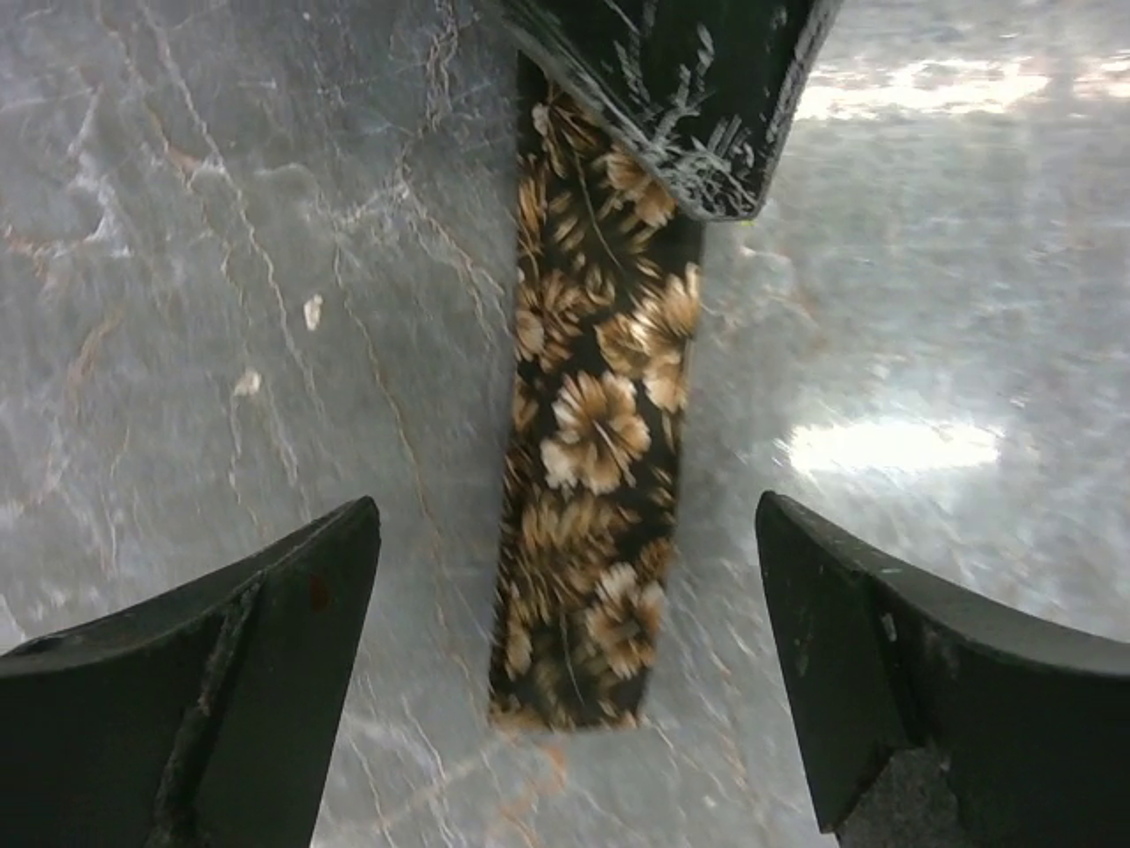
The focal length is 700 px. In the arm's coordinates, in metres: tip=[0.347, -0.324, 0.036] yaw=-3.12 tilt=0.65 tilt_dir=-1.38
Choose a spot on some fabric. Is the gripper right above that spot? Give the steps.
Fabric: at (610, 251)
Spot straight below the gripper: (568, 511)
Gap right in the picture ≈ 0.008 m
Gap up in the picture ≈ 0.054 m
Picture right, in the arm's axes = (cos(yaw), sin(yaw)) = (cos(-3.12), sin(-3.12)) = (-1.000, -0.022)
Picture up, in the arm's axes = (-sin(yaw), cos(yaw)) = (0.022, -1.000)
Move = gap right × picture right + gap up × picture up = 0.008 × (-1.000, -0.022) + 0.054 × (0.022, -1.000) = (-0.007, -0.054) m
Goal = tip + move = (0.347, -0.324) + (-0.007, -0.054) = (0.340, -0.378) m
Distance to move = √((-0.007)² + (-0.054)²) = 0.054 m
Lined up (within 0.02 m)? 0.054 ≥ 0.02, so no
